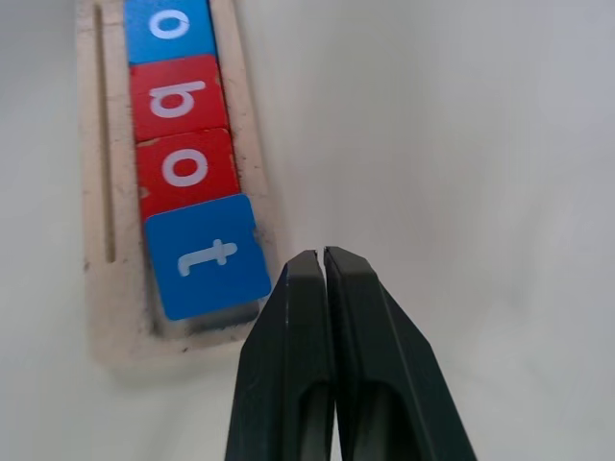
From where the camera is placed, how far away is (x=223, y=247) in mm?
117

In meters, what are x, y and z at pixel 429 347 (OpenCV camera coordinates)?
(0.022, 0.021, 0.067)

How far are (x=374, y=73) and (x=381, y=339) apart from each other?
0.125 metres

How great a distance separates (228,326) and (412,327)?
0.064m

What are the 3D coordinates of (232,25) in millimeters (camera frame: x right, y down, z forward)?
(-29, -83, 153)

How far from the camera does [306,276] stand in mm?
78

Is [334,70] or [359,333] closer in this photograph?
[359,333]

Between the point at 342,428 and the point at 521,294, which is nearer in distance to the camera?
the point at 342,428

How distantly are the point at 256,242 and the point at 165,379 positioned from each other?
50 mm

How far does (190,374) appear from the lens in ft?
0.375

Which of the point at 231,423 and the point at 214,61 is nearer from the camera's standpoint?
the point at 231,423

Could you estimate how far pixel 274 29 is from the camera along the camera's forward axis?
0.515 feet

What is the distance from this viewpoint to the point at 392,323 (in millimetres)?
67

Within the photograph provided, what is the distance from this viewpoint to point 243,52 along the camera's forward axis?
0.153 metres

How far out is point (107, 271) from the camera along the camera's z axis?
11.9 cm

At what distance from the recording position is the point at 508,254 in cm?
13.2

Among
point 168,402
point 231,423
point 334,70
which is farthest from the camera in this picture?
point 334,70

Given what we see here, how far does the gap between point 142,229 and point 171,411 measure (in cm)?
5.7

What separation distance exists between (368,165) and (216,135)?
5.6cm

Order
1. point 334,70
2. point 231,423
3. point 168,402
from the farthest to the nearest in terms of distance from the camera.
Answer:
point 334,70 → point 168,402 → point 231,423

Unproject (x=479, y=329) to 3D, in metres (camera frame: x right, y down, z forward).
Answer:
(0.058, 0.033, 0.124)

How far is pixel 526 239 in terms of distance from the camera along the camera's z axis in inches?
5.25

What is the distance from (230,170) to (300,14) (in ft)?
0.269
